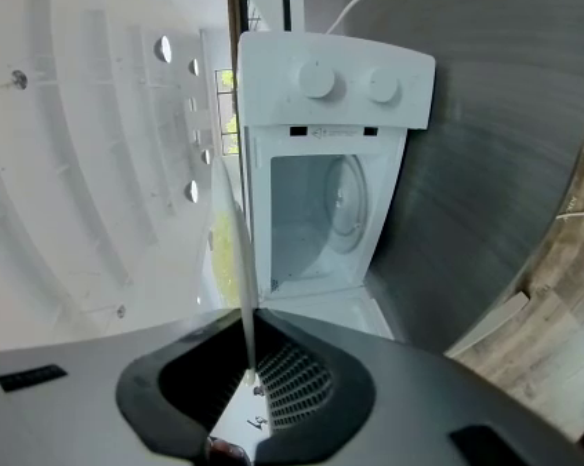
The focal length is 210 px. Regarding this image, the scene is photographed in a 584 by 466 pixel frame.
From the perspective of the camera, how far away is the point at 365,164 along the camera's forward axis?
0.357 meters

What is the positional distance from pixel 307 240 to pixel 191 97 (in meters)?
6.777

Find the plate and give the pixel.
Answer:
(243, 273)

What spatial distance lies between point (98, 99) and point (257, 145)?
4.705 metres

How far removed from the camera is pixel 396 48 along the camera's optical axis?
179mm

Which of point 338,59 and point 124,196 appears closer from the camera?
point 338,59

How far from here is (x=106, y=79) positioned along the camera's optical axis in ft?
7.887

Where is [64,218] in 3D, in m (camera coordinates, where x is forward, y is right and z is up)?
(1.986, -3.319, 0.115)

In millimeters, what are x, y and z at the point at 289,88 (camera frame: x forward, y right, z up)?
(187, 2, 148)

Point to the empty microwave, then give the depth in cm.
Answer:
(337, 99), 20.5 cm

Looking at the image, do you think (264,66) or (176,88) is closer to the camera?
(264,66)

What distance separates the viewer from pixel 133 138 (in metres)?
3.622

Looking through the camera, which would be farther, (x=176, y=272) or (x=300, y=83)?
(x=176, y=272)

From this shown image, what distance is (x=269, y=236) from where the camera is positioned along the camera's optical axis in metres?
0.341

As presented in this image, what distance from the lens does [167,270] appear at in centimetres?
428.0

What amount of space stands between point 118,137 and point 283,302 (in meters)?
5.015

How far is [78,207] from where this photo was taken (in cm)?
228.0

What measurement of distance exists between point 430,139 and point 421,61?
0.106 m

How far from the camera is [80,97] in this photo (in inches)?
75.72
